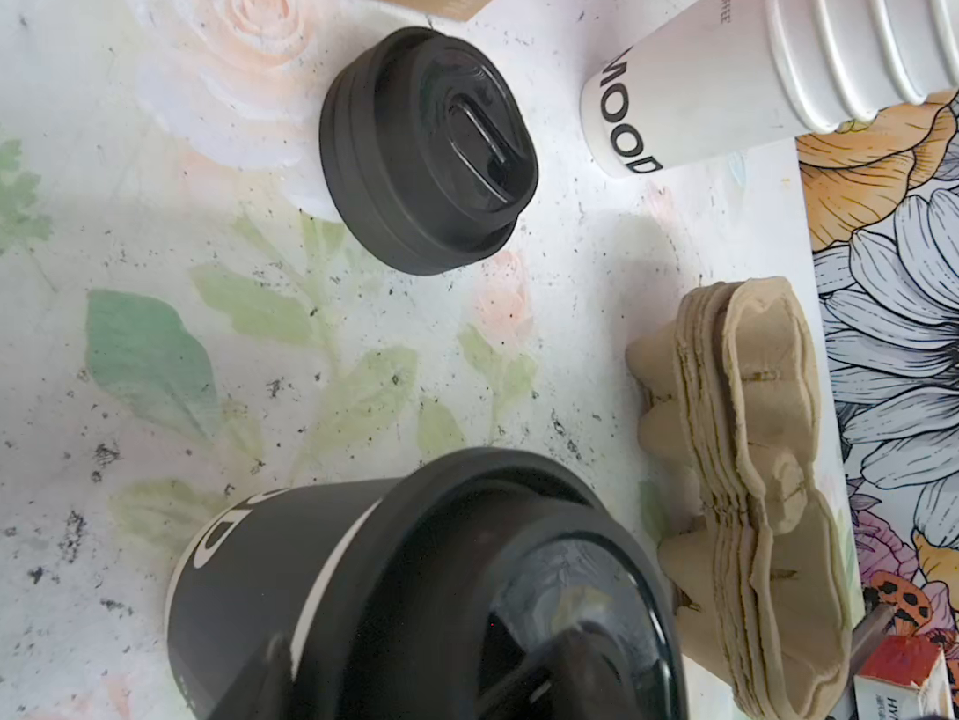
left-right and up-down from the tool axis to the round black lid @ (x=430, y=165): 0.1 centimeters right / 4.5 centimeters up.
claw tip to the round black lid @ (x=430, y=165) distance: 15.6 centimeters.
